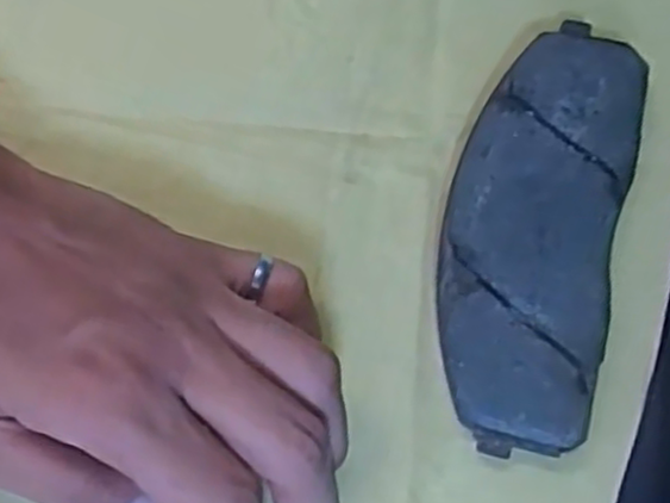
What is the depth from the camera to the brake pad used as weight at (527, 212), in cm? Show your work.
Edges: (568, 20), (493, 457)
True size across the view: about 14.6 cm
Apparent size = sqrt((568 - 493)^2 + (457 - 20)^2) = 443 px
Focal length: about 820 px
Distance from the camera = focal length * true size / apparent size = 820 * 14.6 / 443 = 27.0 cm
